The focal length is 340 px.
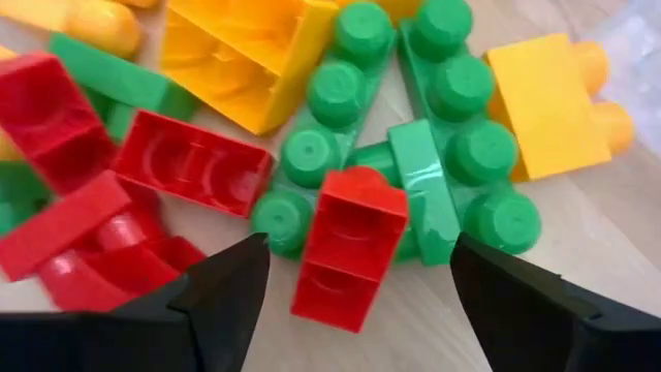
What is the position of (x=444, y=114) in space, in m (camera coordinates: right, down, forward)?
(0.053, -0.034, 0.155)

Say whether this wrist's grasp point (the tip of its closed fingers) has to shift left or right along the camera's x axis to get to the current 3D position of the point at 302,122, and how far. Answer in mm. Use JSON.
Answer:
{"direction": "left", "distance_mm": 25}

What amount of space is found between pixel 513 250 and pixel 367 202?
6.8cm

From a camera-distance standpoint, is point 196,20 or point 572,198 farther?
point 572,198

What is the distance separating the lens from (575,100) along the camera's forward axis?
0.149m

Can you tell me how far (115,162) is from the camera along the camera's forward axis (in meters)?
0.144

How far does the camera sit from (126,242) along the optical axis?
14.5 centimetres

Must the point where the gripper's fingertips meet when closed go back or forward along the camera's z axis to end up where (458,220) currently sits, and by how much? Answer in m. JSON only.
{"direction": "forward", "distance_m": 0.037}

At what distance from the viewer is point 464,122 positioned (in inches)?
6.09

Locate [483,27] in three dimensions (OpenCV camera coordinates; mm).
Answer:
(87, -91, 188)

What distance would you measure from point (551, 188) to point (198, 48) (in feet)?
0.631

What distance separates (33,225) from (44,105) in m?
0.052

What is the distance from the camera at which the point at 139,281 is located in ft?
0.414

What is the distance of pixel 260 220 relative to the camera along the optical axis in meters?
0.143

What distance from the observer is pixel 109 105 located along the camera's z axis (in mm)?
165

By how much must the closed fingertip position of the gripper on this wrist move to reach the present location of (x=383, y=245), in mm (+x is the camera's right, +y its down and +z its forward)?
(9, 3, 18)

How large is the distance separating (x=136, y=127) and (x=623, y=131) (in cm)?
22.0

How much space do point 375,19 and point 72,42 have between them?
143 millimetres

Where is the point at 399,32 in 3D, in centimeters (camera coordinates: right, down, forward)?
(3.6, -8.1, 17.5)

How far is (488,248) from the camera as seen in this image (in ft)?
0.302

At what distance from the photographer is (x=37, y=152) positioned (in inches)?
5.54

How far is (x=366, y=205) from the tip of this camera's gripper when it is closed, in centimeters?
1.8

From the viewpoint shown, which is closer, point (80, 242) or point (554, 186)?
point (80, 242)

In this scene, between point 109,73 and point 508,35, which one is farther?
point 508,35

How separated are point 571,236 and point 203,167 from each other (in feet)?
0.612
